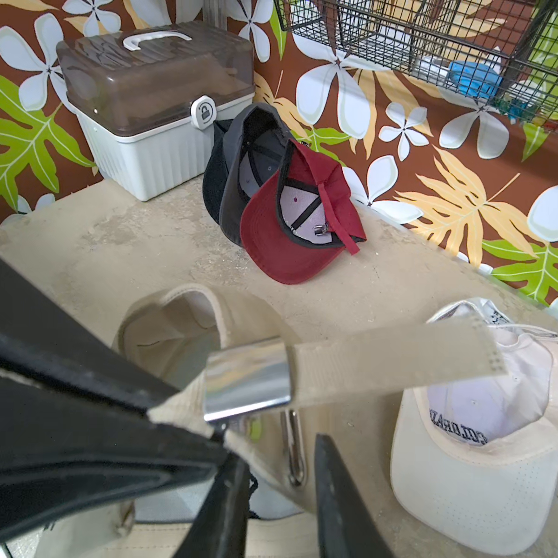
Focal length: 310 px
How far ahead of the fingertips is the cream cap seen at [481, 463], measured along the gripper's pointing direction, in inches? The cream cap seen at [481, 463]: 6.6 inches.
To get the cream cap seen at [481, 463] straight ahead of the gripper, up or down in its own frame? In the gripper's frame, the vertical direction toward the cream cap seen at [481, 463] is down.
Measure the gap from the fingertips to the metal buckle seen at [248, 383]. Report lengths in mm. About 37 millimeters from the metal buckle seen at [248, 383].
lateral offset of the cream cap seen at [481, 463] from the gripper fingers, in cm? Probably 22.7 centimeters to the right.
